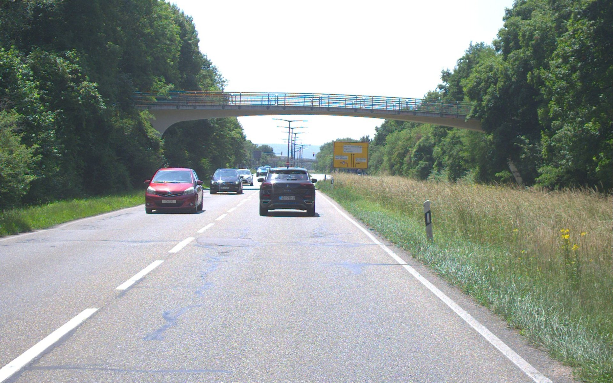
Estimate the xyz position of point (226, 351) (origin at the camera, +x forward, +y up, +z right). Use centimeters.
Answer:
(909, -135, -65)

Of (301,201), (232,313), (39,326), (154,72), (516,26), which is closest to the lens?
(39,326)

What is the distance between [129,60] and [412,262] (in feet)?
163

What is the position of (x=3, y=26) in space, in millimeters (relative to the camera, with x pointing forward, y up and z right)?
(48149, 7043, -13232)

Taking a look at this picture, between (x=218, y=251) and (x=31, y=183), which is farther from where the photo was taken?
(x=31, y=183)

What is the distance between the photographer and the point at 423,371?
8.30 m

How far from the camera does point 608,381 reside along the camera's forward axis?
7.40 m

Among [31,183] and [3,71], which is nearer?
[31,183]

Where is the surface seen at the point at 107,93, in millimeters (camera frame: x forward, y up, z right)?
(48283, 4127, -8676)

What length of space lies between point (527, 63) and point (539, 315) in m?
64.1

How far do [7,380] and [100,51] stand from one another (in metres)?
47.1

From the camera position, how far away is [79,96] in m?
48.2

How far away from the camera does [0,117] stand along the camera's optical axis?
33.8 m

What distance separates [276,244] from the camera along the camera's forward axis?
21328 mm

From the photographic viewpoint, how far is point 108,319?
1072 cm

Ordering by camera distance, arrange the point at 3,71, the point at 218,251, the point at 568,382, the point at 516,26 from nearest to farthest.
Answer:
the point at 568,382, the point at 218,251, the point at 3,71, the point at 516,26

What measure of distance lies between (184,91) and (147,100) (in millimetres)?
9338

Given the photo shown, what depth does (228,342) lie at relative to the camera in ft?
31.3

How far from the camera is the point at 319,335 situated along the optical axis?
9.88 meters

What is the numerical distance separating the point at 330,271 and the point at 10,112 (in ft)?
83.7

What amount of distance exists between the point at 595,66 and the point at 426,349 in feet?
128

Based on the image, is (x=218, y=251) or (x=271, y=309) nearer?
(x=271, y=309)

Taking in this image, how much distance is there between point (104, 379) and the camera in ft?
25.7
